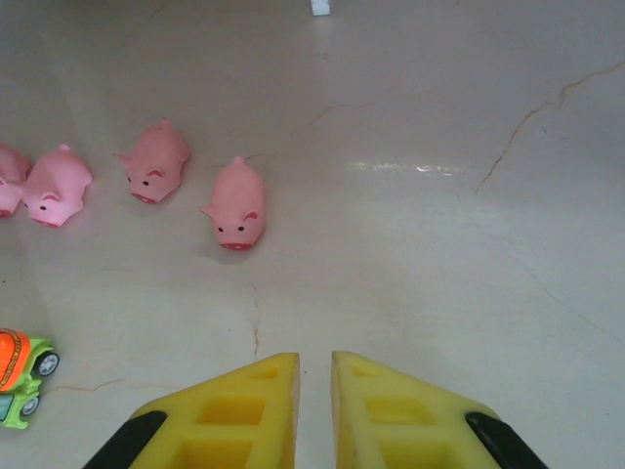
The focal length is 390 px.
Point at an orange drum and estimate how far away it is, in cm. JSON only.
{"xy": [14, 342], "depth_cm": 19.1}
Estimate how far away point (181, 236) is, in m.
0.23
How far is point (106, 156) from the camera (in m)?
0.26
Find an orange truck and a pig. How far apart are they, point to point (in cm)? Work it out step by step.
Orange truck: pixel (29, 361), depth ≈ 19.8 cm
Pig: pixel (235, 210), depth ≈ 20.2 cm
Difference across the image ≈ 13.2 cm
Depth difference = 20.2 - 19.8 = 0.4 cm
Straight-line distance = √(difference across the image² + depth difference²) = √(13.2² + 0.4²) = 13.2 cm
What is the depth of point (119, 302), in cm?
22.2
